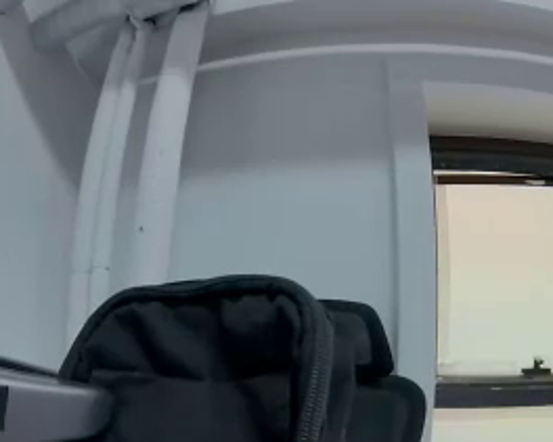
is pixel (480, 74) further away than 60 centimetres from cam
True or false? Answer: true
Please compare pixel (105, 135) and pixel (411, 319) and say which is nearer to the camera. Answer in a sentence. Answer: Pixel (411, 319) is closer.
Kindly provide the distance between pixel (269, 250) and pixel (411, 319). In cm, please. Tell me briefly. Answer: Approximately 39.9 centimetres.
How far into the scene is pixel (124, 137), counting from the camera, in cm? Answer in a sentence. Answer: It's about 79.2 centimetres away.
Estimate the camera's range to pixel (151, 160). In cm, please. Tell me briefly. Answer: Somewhere near 71.7 centimetres.
